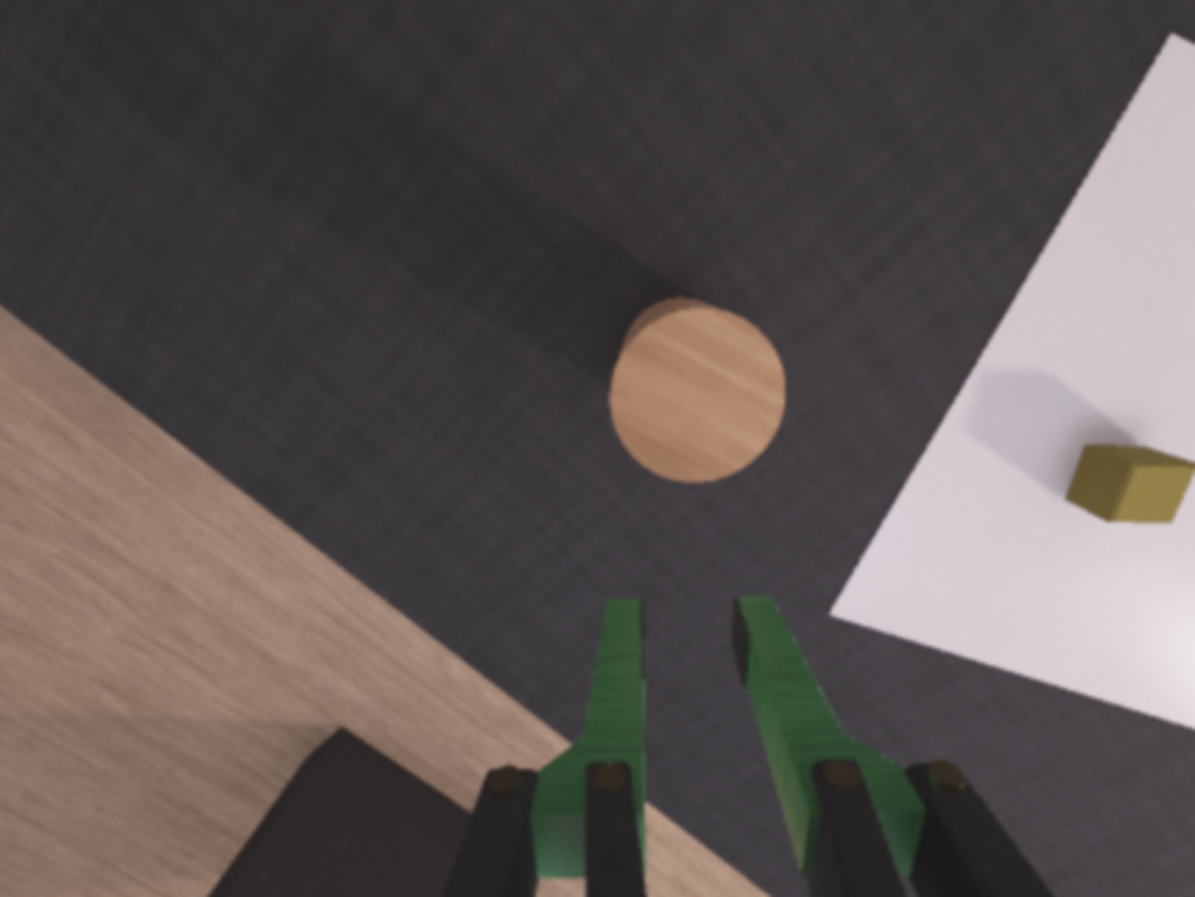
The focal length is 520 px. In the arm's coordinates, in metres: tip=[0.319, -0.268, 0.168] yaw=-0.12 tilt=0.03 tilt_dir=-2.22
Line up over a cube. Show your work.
Cube: at (1129, 484)
Where the gripper would land: (669, 471)
Error right in the image ~ 0.173 m
Error up in the image ~ 0.002 m
Image right, in the arm's axes = (cos(yaw), sin(yaw)) = (cos(-0.12), sin(-0.12)) = (0.993, -0.120)
Image up, in the arm's axes = (-sin(yaw), cos(yaw)) = (0.120, 0.993)
Move = error right * image right + error up * image up = 0.173 * (0.993, -0.120) + 0.002 * (0.120, 0.993) = (0.172, -0.019) m
Target = tip + move = (0.319, -0.268) + (0.172, -0.019) = (0.491, -0.287) m
Length of the move = sqrt(0.172**2 + (-0.019)**2) = 0.173 m
Lined up before the move (within 0.02 m)? 0.173 >= 0.02, so no
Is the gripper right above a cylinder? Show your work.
Cylinder: at (696, 392)
Where the gripper would land: (669, 471)
Error right in the image ~ 0.003 m
Error up in the image ~ 0.049 m
Image right, in the arm's axes = (cos(yaw), sin(yaw)) = (cos(-0.12), sin(-0.12)) = (0.993, -0.120)
Image up, in the arm's axes = (-sin(yaw), cos(yaw)) = (0.120, 0.993)
Move = error right * image right + error up * image up = 0.003 * (0.993, -0.120) + 0.049 * (0.120, 0.993) = (0.009, 0.048) m
Target = tip + move = (0.319, -0.268) + (0.009, 0.048) = (0.328, -0.220) m
Length of the move = sqrt(0.009**2 + 0.048**2) = 0.049 m
Lined up (within 0.02 m)? 0.049 >= 0.02, so no
